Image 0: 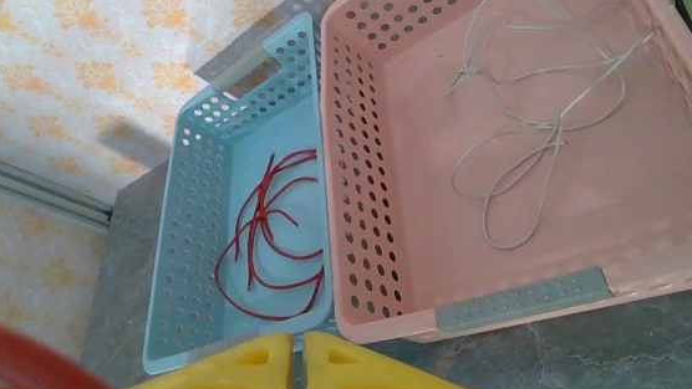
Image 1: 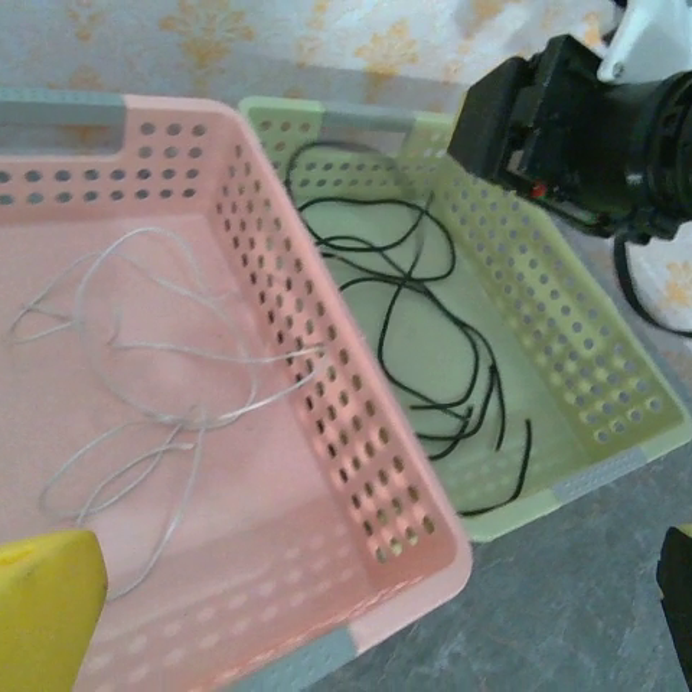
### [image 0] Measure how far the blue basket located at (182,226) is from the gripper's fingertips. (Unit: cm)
42.0

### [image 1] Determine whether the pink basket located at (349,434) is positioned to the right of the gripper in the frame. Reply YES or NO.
NO

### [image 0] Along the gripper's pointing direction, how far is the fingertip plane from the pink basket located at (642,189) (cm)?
17.4

